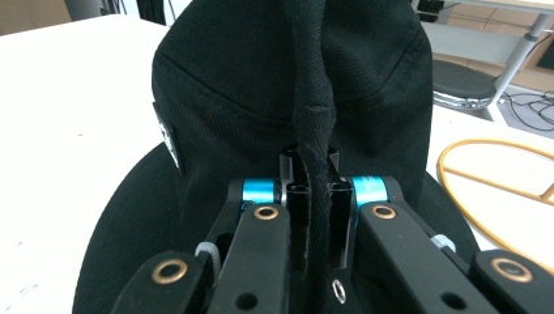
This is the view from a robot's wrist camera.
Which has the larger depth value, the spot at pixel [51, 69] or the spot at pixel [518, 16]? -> It would be the spot at pixel [518, 16].
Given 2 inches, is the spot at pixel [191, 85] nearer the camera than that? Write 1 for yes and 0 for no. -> 0
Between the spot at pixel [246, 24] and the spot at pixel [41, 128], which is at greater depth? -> The spot at pixel [41, 128] is the more distant one.
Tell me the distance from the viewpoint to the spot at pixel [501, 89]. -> 62.2 inches from the camera.
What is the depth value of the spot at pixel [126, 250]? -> Somewhere near 6.1 inches.
